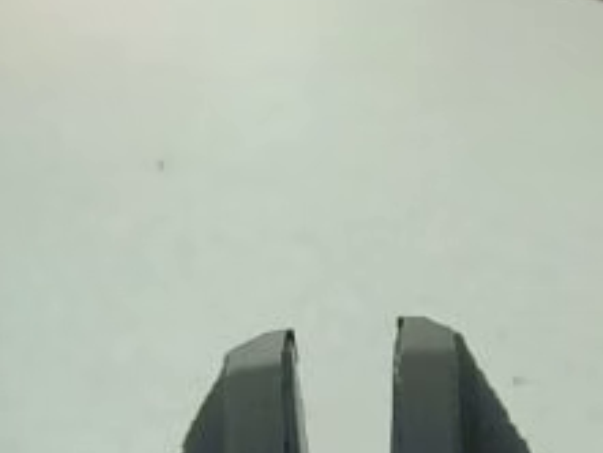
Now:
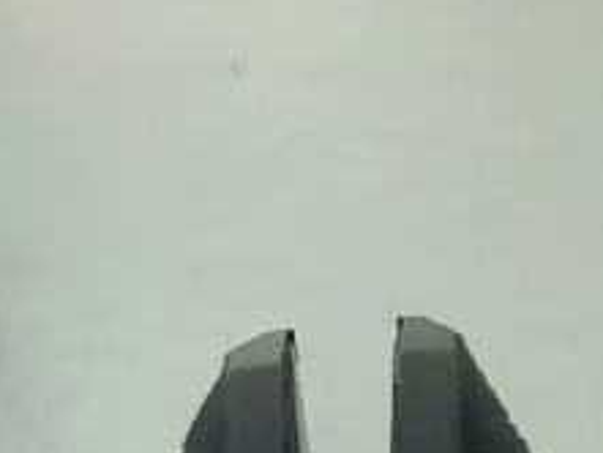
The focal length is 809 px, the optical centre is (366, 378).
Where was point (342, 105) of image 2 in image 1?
[259, 206]
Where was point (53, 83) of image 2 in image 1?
out of view
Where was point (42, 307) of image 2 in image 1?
out of view
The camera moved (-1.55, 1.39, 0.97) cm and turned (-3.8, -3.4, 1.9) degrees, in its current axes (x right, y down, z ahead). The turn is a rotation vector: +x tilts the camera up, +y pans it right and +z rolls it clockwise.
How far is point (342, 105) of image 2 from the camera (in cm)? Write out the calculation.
Match in image 1: (259, 206)
Lens distortion: small
Without the rotation = (259, 206) rotated by (3.8, 3.4, -1.9) degrees = (300, 153)
Parallax in y = 153 - 105 = 48 px
Pixels from centre = 153 - 378 = -225 px
Depth = (focal length * move down - pixels from centre * move ahead) / parallax = (809 * 1.39 - (-225) * 0.97) / 48 = (1124.51 - (-218.25)) / 48 = 1342.76 / 48 = 28.0 cm
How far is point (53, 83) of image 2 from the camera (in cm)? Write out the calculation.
Match in image 1: out of view, so can't triangulate
Depth by eye ≈ 26.9 cm
